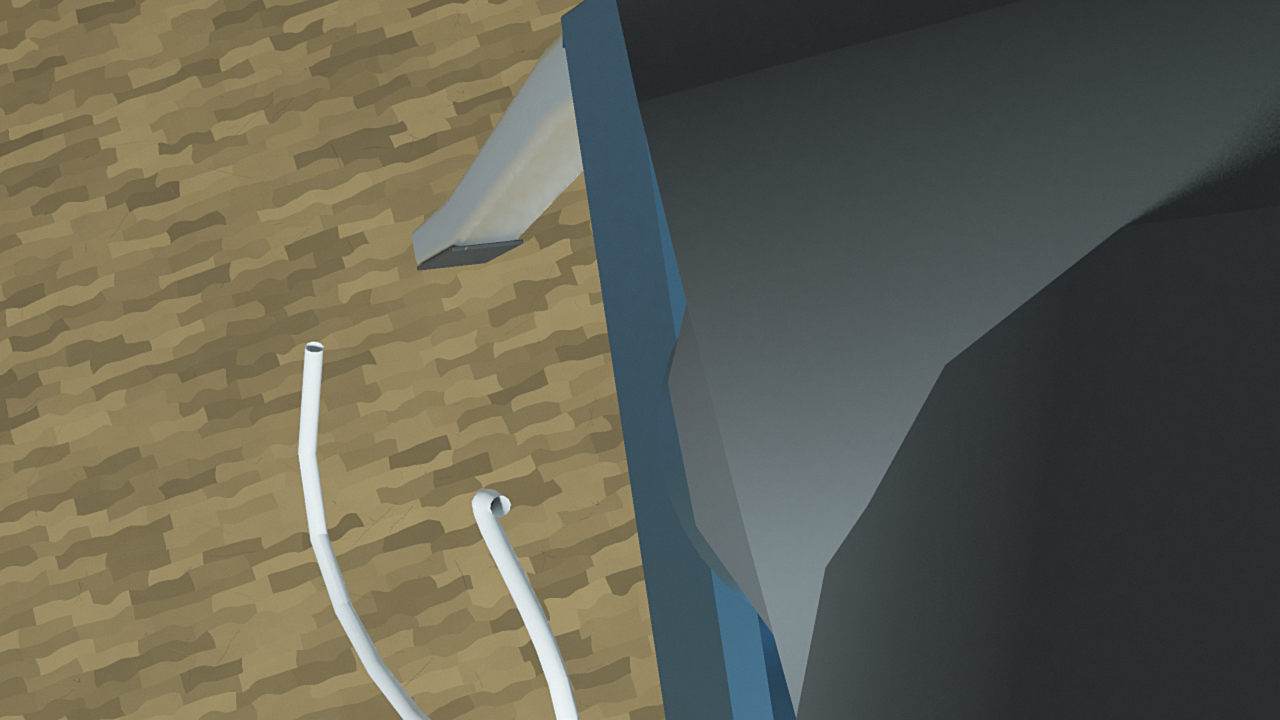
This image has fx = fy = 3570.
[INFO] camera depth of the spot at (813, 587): 0.3 m
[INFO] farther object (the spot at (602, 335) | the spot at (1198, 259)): the spot at (602, 335)
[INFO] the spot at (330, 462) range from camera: 1.8 m
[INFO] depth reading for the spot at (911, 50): 0.3 m
